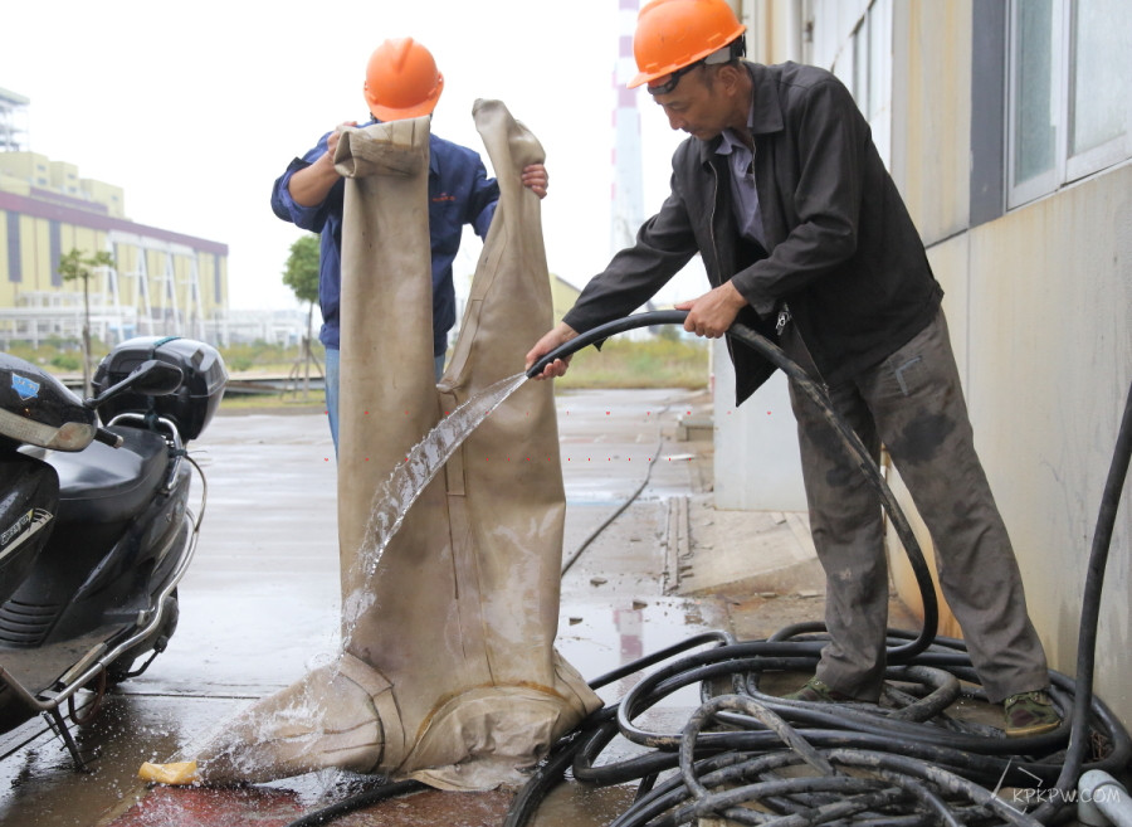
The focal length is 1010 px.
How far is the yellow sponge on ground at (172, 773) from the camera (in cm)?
259.8
